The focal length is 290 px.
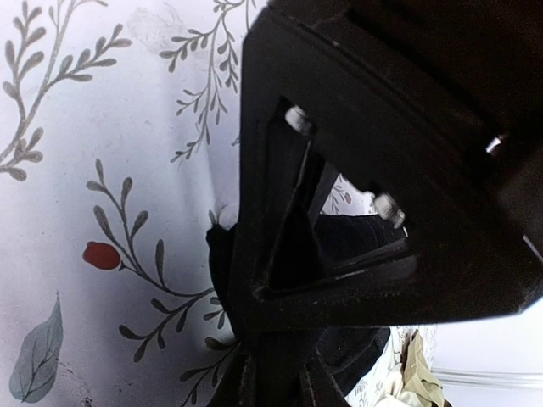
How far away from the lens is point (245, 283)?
0.078 metres

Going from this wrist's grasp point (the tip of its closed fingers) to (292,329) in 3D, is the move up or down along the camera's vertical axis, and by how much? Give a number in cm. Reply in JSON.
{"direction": "up", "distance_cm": 2.0}

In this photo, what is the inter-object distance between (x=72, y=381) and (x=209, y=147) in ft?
0.278

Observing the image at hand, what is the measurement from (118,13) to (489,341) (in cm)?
82.3

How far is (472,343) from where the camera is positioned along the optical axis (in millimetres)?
536

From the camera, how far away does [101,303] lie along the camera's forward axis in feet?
0.210

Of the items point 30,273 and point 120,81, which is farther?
point 120,81

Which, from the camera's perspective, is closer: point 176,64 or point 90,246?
point 90,246

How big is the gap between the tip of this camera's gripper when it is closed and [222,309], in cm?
2.4

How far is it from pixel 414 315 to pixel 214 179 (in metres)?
0.076

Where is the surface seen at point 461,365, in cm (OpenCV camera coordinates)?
(49.1, 42.9, 55.9)

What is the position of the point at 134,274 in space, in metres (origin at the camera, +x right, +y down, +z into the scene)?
(-0.039, 0.020, 0.073)

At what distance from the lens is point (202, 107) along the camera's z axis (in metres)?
0.094

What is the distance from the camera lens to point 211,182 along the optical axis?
97mm

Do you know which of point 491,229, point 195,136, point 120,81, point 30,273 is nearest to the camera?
point 491,229

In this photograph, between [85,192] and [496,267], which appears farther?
[85,192]

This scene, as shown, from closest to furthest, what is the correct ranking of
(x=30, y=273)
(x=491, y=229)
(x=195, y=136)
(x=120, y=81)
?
(x=491, y=229), (x=30, y=273), (x=120, y=81), (x=195, y=136)

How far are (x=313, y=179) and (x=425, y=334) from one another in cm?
50.9

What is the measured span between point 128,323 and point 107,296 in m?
0.010

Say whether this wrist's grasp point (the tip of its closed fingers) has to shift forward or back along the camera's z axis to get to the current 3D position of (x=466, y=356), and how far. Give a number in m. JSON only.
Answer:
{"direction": "forward", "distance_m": 0.455}

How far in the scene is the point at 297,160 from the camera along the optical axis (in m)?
0.064

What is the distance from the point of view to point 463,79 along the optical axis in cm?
2.5

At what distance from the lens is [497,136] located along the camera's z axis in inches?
0.96

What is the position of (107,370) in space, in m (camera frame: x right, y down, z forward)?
(-0.046, 0.047, 0.062)

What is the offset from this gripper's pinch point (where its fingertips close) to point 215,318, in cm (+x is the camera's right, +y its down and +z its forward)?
(-2.1, -1.2, 0.0)

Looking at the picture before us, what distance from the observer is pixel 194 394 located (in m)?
0.083

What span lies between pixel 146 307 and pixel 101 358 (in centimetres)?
2.1
